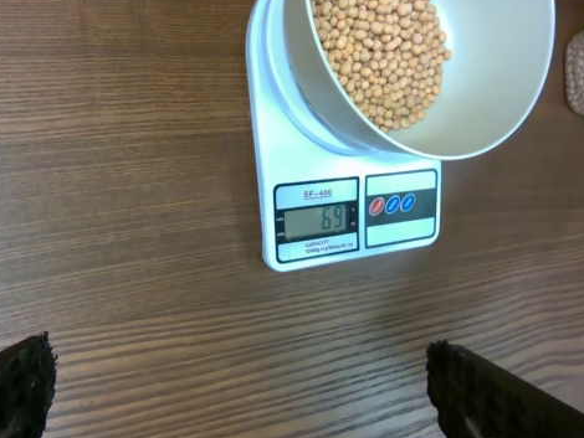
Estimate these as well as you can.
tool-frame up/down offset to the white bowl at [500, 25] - Up 71 millimetres.
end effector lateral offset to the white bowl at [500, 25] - Right 161 millimetres.
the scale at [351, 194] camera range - 289 millimetres.
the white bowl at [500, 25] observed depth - 257 millimetres.
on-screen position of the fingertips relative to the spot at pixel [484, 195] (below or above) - Below.
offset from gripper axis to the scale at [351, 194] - Right 72 millimetres; down 40 millimetres.
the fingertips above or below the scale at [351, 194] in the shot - Below.
